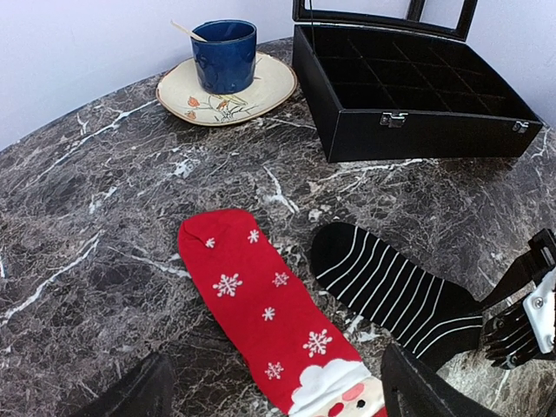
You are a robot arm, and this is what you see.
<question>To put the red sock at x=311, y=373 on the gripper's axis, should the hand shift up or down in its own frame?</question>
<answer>down</answer>
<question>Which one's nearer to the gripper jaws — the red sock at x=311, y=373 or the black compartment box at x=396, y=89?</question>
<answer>red sock</answer>
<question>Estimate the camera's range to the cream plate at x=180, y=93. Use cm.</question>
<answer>40.0</answer>
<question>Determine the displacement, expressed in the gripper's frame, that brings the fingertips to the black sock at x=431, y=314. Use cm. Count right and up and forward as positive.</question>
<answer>(14.5, -10.0, 11.5)</answer>
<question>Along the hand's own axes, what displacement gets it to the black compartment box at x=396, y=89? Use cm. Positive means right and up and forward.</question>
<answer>(16.4, 8.9, 32.2)</answer>
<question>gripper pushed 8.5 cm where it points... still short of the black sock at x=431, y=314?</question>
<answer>yep</answer>
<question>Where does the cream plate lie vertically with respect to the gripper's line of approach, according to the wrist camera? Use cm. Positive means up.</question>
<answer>7.7</answer>
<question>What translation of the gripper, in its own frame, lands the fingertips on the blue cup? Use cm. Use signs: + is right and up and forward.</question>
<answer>(-6.1, 12.1, 33.4)</answer>
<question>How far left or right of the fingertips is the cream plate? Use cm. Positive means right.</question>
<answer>-13.4</answer>
